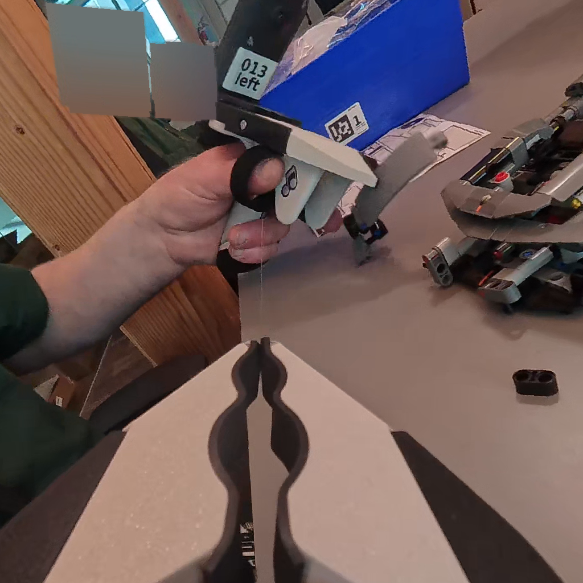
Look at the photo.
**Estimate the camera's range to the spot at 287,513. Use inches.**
2.8 inches

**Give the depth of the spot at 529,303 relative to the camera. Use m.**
0.232 metres

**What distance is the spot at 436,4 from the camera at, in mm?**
513 millimetres

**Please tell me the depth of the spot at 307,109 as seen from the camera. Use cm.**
53.5 centimetres

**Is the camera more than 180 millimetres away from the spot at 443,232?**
yes

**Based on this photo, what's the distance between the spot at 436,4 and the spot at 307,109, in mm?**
144 millimetres

